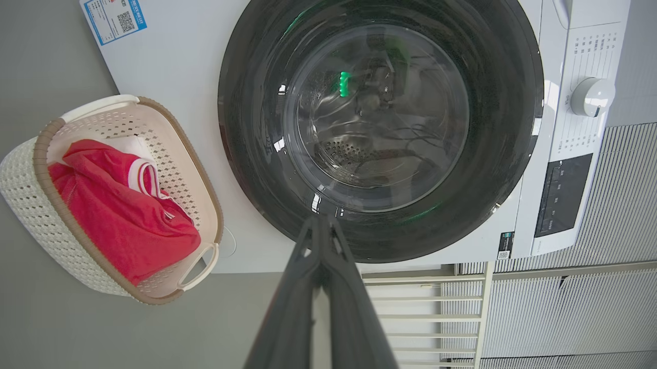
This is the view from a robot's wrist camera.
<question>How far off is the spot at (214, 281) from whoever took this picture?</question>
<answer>24.7 in</answer>
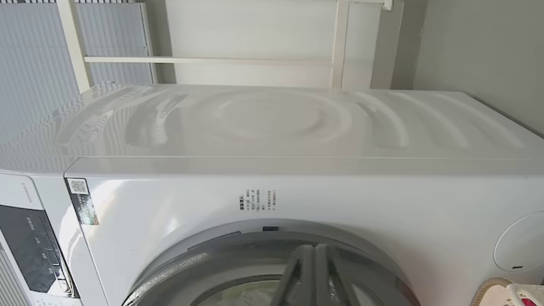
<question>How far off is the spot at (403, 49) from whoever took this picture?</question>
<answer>39.9 in</answer>
